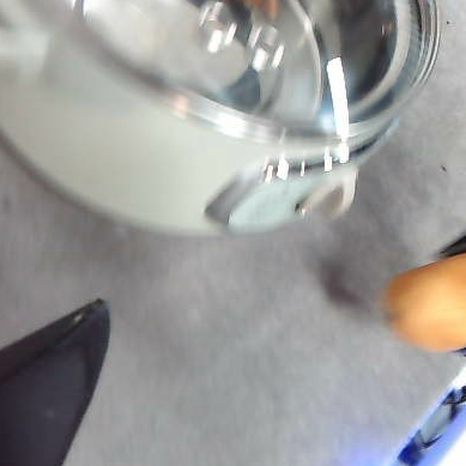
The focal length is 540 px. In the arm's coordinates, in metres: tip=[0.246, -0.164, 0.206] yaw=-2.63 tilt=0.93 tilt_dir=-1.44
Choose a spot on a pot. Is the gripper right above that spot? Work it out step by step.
Pot: pixel (141, 156)
Spot straight below the gripper: (128, 413)
Error right in the image ≈ -0.027 m (as if seen from straight overhead; perspective puts the point's pixel right of the landing spot)
Error up in the image ≈ 0.094 m
Image right, in the arm's axes = (cos(yaw), sin(yaw)) = (cos(-2.63), sin(-2.63)) = (-0.872, -0.490)
Image up, in the arm's axes = (-sin(yaw), cos(yaw)) = (0.490, -0.872)
Move = error right · image right + error up · image up = -0.027 · (-0.872, -0.490) + 0.094 · (0.490, -0.872) = (0.070, -0.069) m
Target = tip + move = (0.246, -0.164) + (0.070, -0.069) = (0.316, -0.233) m
Distance to move = √(0.070² + (-0.069)²) = 0.098 m
Lined up (within 0.02 m)? 0.098 ≥ 0.02, so no
